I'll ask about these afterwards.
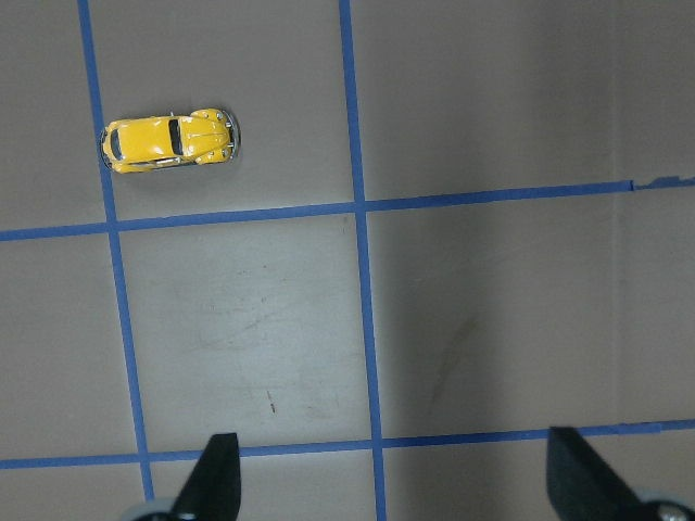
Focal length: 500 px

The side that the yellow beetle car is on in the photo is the left.
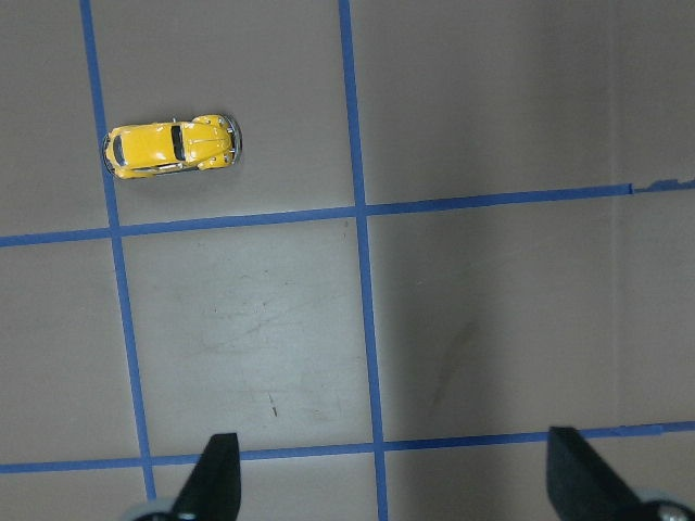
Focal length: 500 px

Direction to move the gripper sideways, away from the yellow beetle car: right.
